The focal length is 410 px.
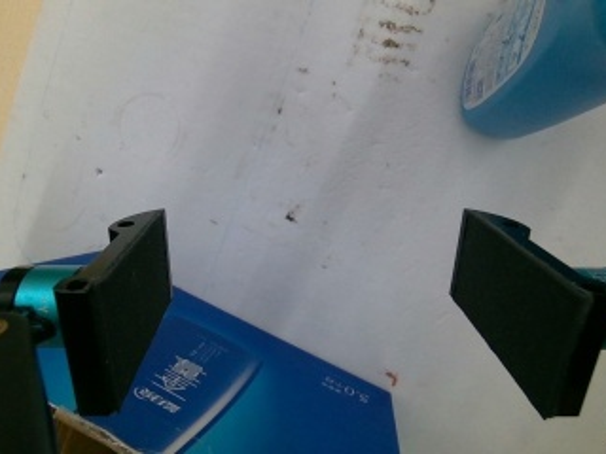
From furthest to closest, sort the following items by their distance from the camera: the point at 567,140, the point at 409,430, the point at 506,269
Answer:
the point at 409,430
the point at 567,140
the point at 506,269

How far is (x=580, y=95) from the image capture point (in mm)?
165

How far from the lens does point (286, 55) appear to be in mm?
288

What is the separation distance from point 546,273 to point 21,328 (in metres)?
0.089

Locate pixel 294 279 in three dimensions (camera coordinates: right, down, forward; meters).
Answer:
(-0.007, 0.038, 0.300)

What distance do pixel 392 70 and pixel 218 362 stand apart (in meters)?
0.218

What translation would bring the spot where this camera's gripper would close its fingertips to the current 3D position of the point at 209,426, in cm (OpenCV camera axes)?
(-4.4, 8.1, 6.5)

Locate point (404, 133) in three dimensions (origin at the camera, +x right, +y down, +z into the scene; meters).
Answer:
(0.068, -0.064, 0.283)

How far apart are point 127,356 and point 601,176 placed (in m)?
0.301

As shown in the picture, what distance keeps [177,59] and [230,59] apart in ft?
0.134

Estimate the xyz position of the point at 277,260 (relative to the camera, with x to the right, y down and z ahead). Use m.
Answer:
(-0.019, 0.024, 0.301)

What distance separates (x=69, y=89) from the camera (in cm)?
31.0

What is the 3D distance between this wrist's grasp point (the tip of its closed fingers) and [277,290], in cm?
19.4

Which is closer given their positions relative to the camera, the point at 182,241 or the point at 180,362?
the point at 180,362

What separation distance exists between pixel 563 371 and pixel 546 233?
0.779 ft

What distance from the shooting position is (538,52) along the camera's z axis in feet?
0.532

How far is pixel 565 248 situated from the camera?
27.9cm

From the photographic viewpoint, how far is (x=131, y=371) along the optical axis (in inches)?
3.21

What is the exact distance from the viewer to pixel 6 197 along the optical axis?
32.4cm

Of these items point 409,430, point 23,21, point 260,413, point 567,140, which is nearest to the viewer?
point 260,413

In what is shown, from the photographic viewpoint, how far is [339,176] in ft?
0.954

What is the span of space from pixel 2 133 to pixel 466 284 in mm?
389

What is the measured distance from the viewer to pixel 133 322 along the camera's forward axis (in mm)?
83

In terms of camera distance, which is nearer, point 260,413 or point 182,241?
point 260,413

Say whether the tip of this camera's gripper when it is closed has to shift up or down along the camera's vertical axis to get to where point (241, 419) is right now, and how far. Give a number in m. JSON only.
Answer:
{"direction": "down", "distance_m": 0.085}

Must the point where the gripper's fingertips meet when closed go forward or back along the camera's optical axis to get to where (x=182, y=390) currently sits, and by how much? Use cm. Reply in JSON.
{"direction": "forward", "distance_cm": 8.3}
